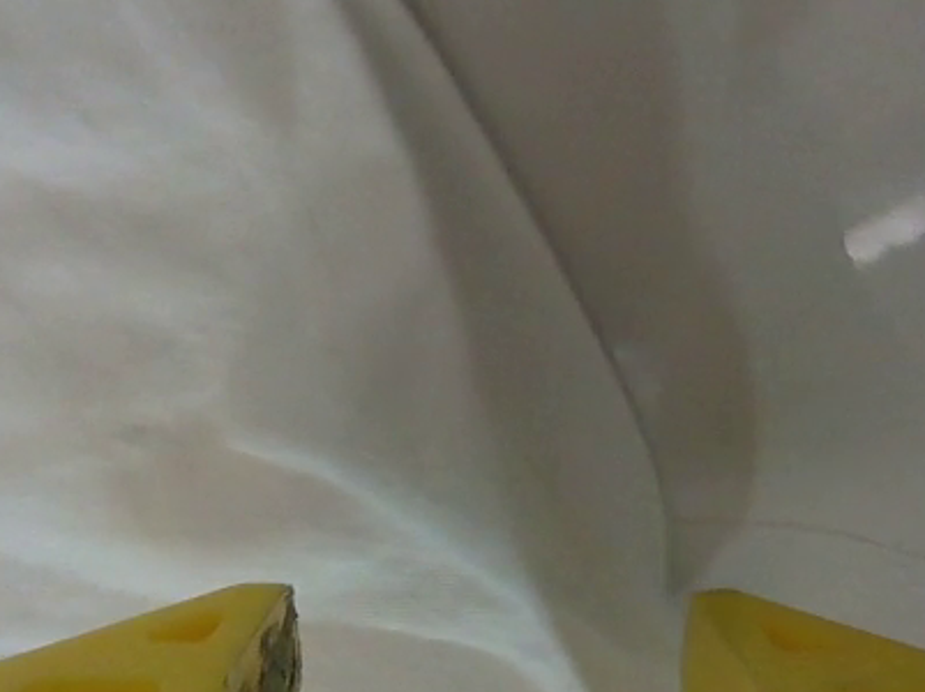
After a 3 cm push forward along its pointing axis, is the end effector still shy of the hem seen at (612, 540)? no
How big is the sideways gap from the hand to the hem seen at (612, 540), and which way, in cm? right 1.4 cm
